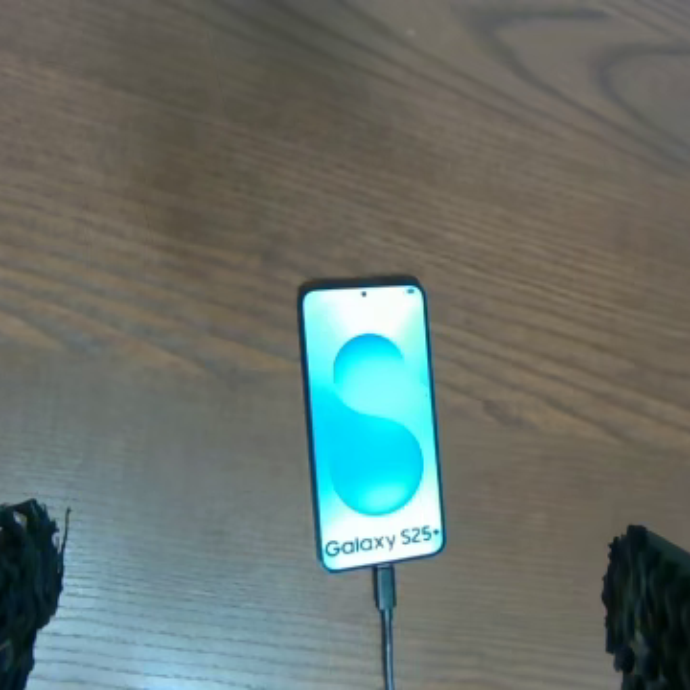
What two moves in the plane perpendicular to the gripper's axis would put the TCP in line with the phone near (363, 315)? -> 1.7 cm right / 6.8 cm down
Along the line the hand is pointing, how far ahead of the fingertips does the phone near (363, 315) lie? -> 25.6 cm
